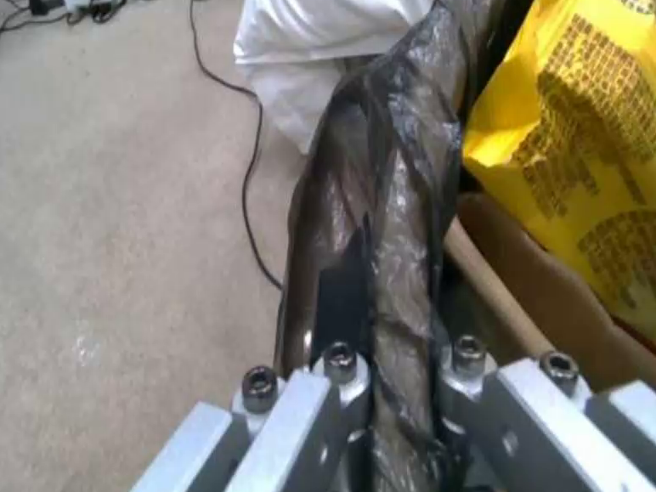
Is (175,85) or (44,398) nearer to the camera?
(44,398)

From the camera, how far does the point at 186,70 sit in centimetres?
115.6

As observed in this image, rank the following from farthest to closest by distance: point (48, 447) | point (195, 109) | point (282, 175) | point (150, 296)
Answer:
point (195, 109), point (282, 175), point (150, 296), point (48, 447)

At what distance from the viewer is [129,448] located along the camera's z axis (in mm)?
573

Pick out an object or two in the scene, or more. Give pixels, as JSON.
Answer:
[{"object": "yellow snack wrapper", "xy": [618, 143]}]

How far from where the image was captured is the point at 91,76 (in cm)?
119.5

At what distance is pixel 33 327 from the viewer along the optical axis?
0.709 m

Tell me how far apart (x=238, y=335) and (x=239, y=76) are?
640mm

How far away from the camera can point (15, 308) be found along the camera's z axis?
2.413 ft

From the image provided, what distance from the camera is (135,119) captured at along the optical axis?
1040 millimetres

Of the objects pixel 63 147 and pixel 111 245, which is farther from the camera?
pixel 63 147

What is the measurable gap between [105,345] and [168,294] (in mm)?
109

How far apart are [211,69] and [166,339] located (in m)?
0.678

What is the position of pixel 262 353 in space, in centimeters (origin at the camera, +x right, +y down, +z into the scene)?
(-9.8, 12.2, 63.2)

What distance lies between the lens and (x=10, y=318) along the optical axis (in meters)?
0.727

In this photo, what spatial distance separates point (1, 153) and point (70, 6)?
2.008 ft

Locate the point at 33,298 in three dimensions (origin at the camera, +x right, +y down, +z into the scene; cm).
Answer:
(-51.3, 6.9, 74.3)

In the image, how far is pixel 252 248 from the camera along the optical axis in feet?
2.471
